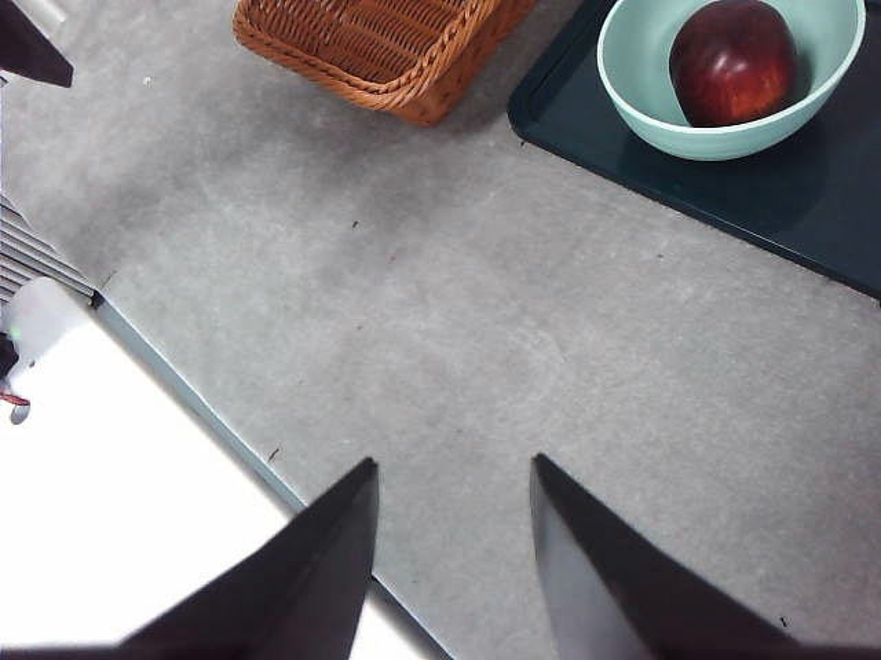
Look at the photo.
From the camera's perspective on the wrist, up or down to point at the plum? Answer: To be aimed dead at the plum, I should move in my camera view up.
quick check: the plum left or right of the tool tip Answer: From the hand's current position, the plum is to the right.
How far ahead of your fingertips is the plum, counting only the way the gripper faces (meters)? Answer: The plum lies ahead of the gripper tips, along the gripper axis, by 0.221 m.
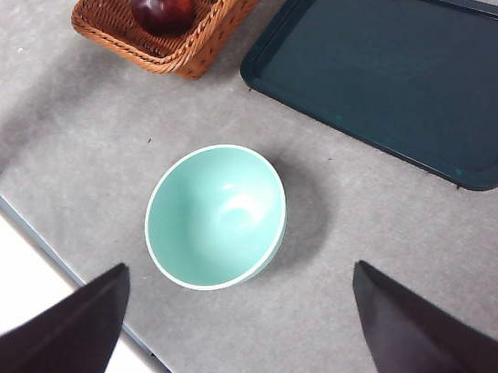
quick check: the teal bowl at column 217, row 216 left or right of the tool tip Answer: From the hand's current position, the teal bowl at column 217, row 216 is to the left.
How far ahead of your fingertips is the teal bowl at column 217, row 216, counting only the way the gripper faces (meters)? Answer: The teal bowl at column 217, row 216 lies ahead of the gripper tips, along the gripper axis, by 0.237 m.
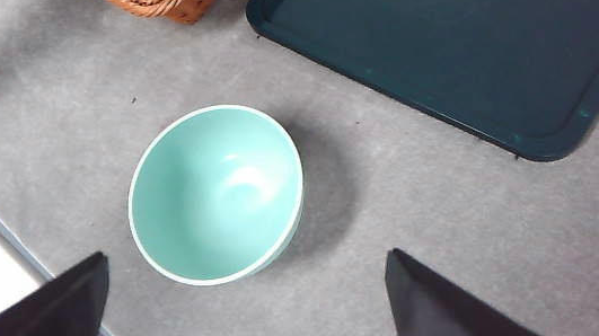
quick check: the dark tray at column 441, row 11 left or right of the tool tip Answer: From the hand's current position, the dark tray is to the right.
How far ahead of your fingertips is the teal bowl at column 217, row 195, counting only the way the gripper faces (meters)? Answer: The teal bowl lies ahead of the gripper tips, along the gripper axis, by 0.236 m.
